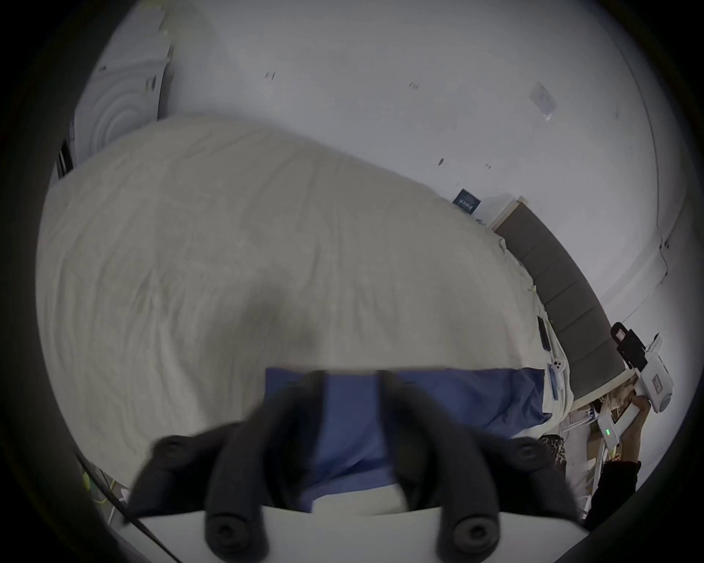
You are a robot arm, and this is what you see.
* **pixel [476, 371] camera distance (inches):** 14
* **pixel [217, 295] depth (from camera) (inches):** 9
* **viewer distance to pixel [478, 191] (inches):** 42
